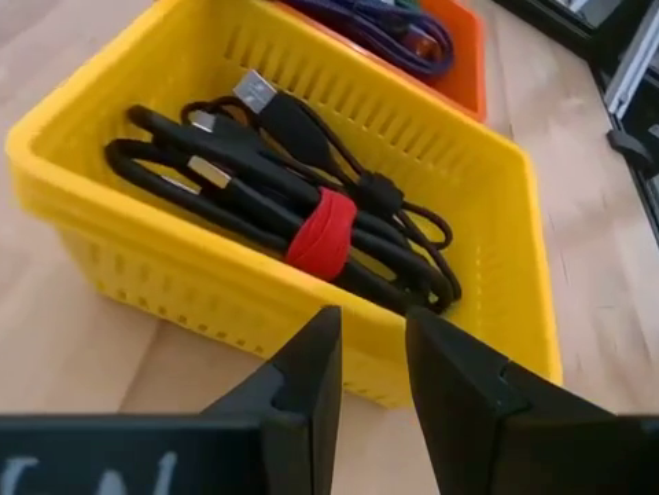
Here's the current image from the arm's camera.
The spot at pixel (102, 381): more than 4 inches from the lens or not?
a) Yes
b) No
a
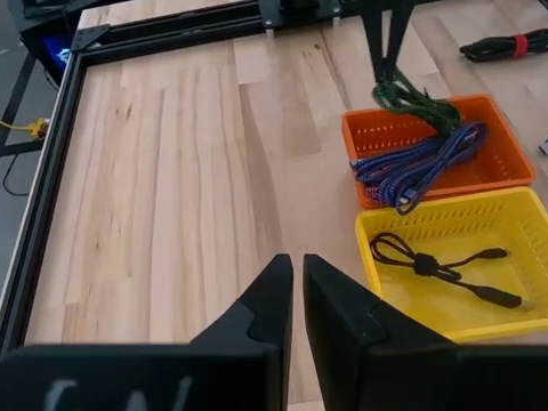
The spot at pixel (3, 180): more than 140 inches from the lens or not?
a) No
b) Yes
a
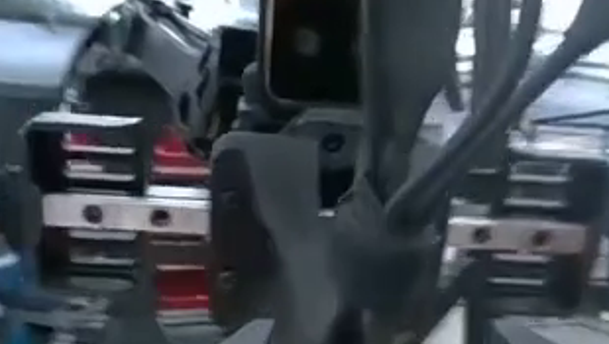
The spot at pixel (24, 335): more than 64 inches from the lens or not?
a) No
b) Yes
b
